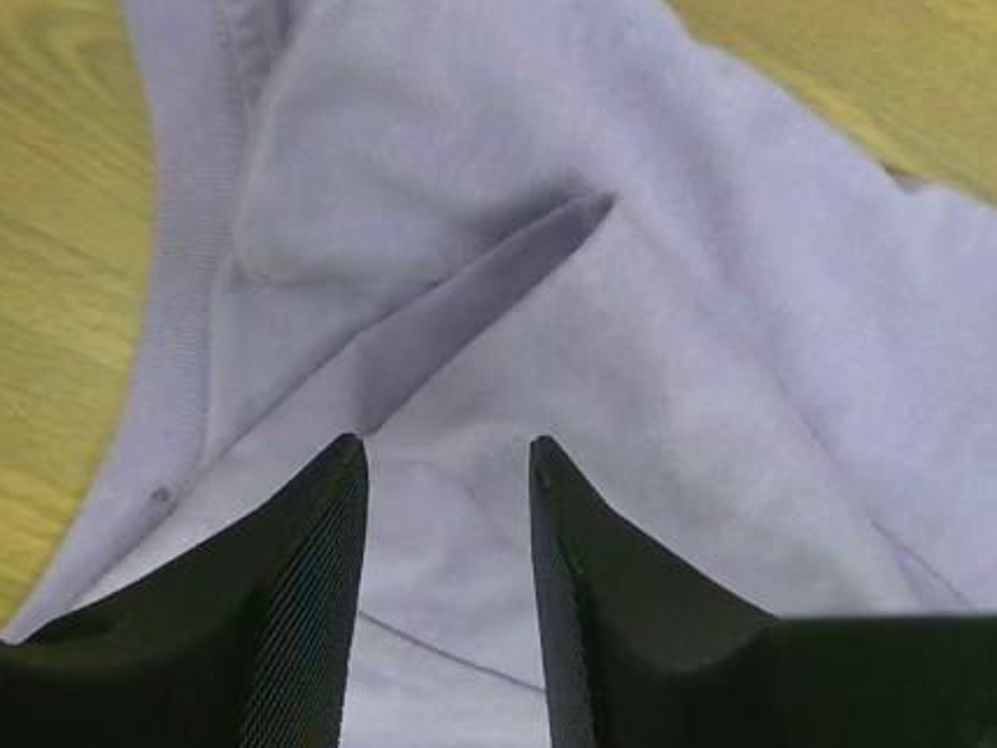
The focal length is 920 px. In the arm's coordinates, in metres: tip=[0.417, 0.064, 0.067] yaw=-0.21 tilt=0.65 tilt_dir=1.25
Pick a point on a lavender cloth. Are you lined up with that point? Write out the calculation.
Lavender cloth: pixel (478, 213)
Where the gripper would land if lowered vertically: (434, 387)
Offset right in the picture ≈ 0.010 m
Offset up in the picture ≈ 0.036 m
Picture right, in the arm's axes = (cos(yaw), sin(yaw)) = (cos(-0.21), sin(-0.21)) = (0.978, -0.208)
Picture up, in the arm's axes = (-sin(yaw), cos(yaw)) = (0.208, 0.978)
Move = offset right × picture right + offset up × picture up = 0.010 × (0.978, -0.208) + 0.036 × (0.208, 0.978) = (0.017, 0.033) m
Goal = tip + move = (0.417, 0.064) + (0.017, 0.033) = (0.434, 0.097) m
Length of the move = √(0.017² + 0.033²) = 0.037 m
Lined up (within 0.02 m)? 0.037 ≥ 0.02, so no
